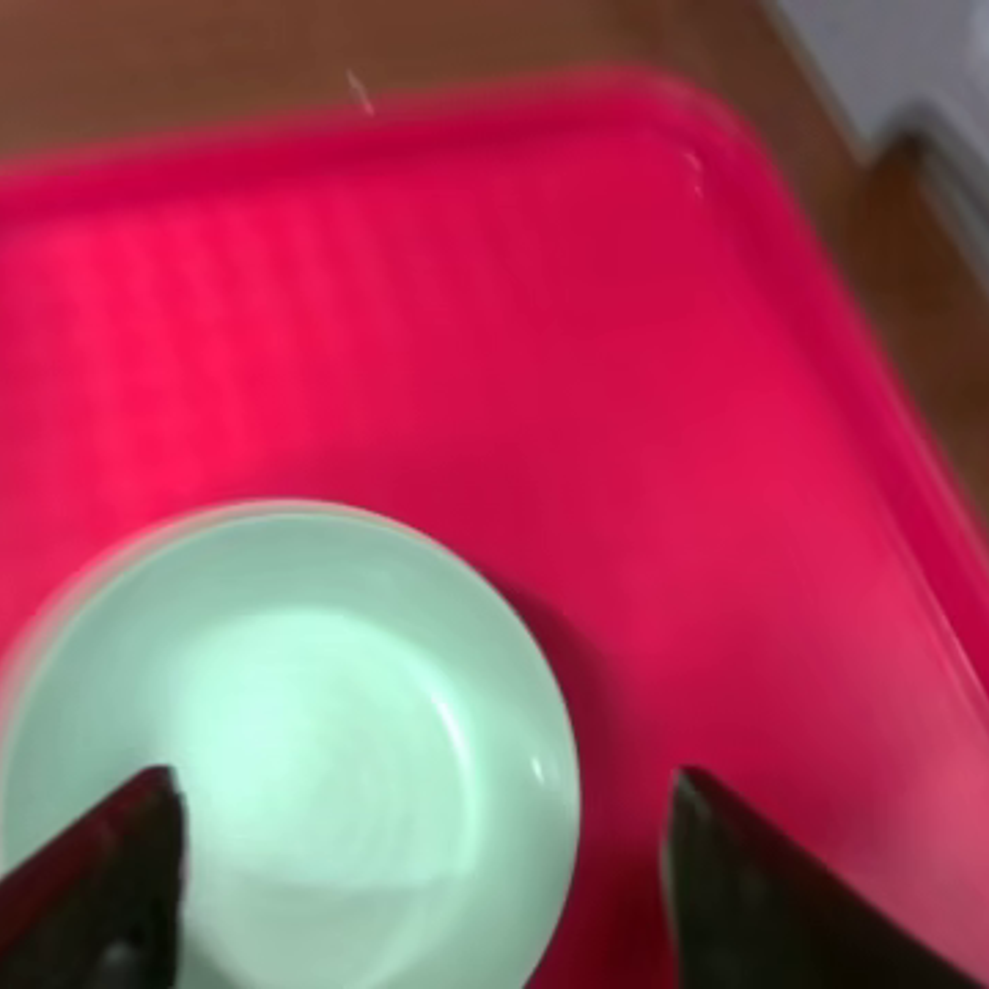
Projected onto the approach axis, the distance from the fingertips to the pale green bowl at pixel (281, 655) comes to 0.116 metres.
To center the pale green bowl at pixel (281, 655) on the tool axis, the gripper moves 0.039 metres left and 0.065 metres down.
